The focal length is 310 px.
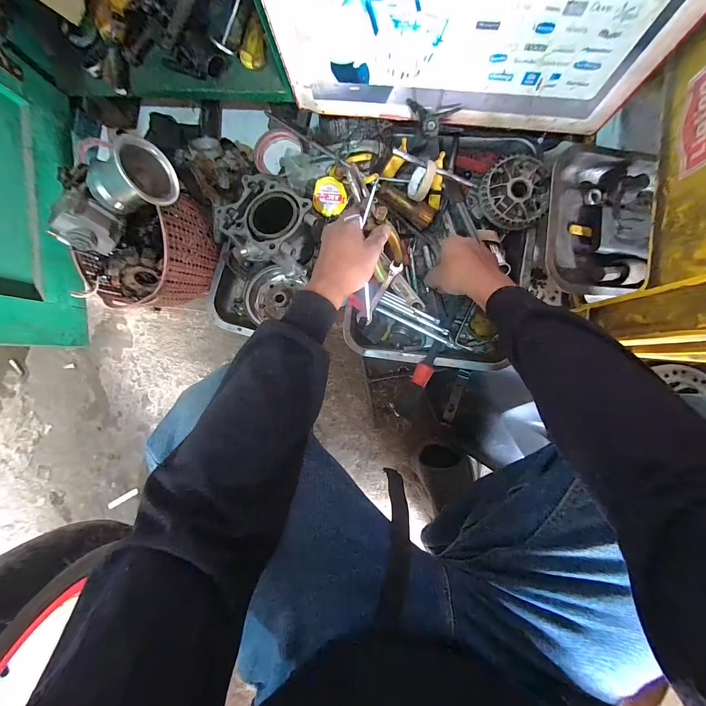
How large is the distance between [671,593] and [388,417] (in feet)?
1.47

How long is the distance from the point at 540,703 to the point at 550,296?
46.5 centimetres

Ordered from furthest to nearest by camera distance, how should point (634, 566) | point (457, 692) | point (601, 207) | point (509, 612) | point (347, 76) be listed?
point (601, 207)
point (347, 76)
point (509, 612)
point (457, 692)
point (634, 566)

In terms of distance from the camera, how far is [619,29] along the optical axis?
0.28m

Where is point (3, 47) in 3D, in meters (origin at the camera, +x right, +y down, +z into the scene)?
(-0.460, -0.403, 0.402)

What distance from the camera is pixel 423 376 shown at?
1.436 ft

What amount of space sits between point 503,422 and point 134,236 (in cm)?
61.8

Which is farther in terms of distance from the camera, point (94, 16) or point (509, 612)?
point (94, 16)

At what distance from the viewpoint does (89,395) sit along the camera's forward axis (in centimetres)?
67.6

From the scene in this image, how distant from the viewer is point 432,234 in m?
0.48

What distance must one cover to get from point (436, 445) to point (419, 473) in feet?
0.21

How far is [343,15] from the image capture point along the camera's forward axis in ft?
1.00

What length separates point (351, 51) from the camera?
1.115ft

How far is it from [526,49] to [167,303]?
1.720 feet

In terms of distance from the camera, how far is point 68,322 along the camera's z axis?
1.441ft

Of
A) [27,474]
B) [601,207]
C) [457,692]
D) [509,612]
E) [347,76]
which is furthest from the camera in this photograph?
[27,474]

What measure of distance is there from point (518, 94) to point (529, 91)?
11 mm

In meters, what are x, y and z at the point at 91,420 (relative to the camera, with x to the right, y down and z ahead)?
(-0.574, 0.148, 0.671)

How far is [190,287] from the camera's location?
45.9 cm

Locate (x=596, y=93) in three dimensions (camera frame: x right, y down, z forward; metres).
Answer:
(0.271, -0.289, 0.340)

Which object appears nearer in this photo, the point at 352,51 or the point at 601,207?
the point at 352,51

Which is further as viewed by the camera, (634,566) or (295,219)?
(295,219)

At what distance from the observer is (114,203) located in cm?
37.1
